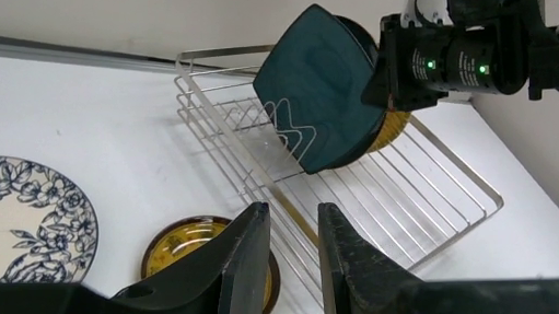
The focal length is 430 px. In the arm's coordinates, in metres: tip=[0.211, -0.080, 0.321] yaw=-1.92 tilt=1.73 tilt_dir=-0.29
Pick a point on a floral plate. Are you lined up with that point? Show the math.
Floral plate: at (26, 227)
Spot straight below the gripper: below the picture
Offset right in the picture ~ -0.188 m
Offset up in the picture ~ 0.177 m
Picture right, in the arm's axes = (cos(yaw), sin(yaw)) = (cos(-1.92), sin(-1.92)) = (-0.342, -0.940)
Picture up, in the arm's axes = (-sin(yaw), cos(yaw)) = (0.940, -0.342)
Move = offset right * picture right + offset up * picture up = -0.188 * (-0.342, -0.940) + 0.177 * (0.940, -0.342) = (0.231, 0.116) m
New position = tip + move = (0.211, -0.080) + (0.231, 0.116) = (0.442, 0.036) m
Distance to move = sqrt(0.231**2 + 0.116**2) = 0.258 m
Lined up (within 0.02 m)? 0.258 >= 0.02, so no
